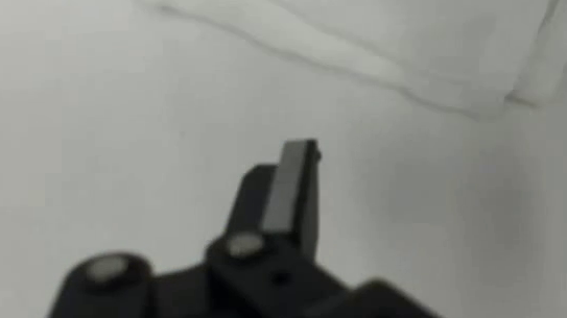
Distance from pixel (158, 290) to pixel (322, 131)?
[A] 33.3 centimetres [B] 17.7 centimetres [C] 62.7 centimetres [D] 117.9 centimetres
[B] 17.7 centimetres
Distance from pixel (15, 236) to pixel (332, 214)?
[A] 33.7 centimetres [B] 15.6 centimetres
[B] 15.6 centimetres
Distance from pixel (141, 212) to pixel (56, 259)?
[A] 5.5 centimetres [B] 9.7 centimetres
[A] 5.5 centimetres
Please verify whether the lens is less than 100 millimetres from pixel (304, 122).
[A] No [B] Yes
[A] No
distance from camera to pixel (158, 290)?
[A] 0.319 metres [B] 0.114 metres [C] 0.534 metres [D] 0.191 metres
[B] 0.114 metres
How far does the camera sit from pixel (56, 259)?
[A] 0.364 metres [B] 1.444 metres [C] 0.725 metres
[A] 0.364 metres
